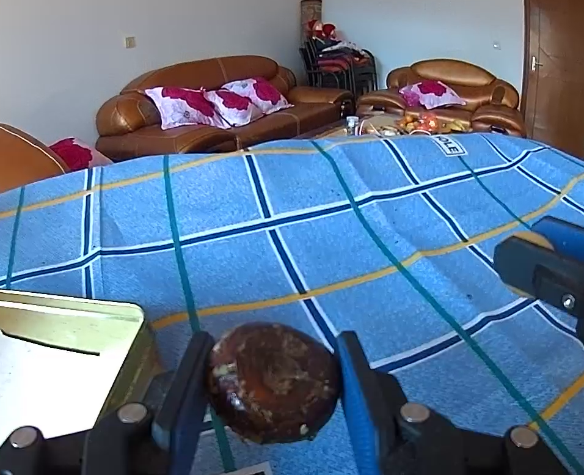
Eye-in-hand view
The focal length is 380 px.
Query: Which is the far one, point x=552, y=293 or point x=160, y=325? Answer in a sentence.
Result: Out of point x=552, y=293 and point x=160, y=325, the one further from the camera is point x=160, y=325.
Query: Which is the far one, point x=454, y=175 or point x=89, y=271? Answer in a sentence.
Result: Out of point x=454, y=175 and point x=89, y=271, the one further from the camera is point x=454, y=175.
Query: Which is the far one, point x=403, y=360 or point x=191, y=87? Answer in a sentence.
Result: Out of point x=403, y=360 and point x=191, y=87, the one further from the camera is point x=191, y=87.
